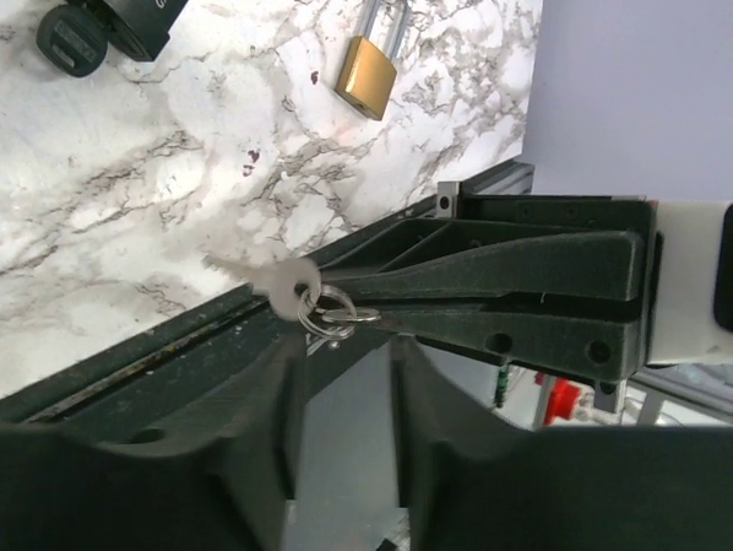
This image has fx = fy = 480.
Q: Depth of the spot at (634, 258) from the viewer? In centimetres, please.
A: 14.9
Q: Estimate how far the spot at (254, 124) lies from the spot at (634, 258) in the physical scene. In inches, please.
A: 10.3
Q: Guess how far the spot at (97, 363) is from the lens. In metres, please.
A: 0.293
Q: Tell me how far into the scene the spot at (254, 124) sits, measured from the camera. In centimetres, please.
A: 33.0
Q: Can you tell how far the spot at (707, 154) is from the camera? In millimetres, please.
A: 619
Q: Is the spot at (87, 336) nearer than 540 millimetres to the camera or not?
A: Yes
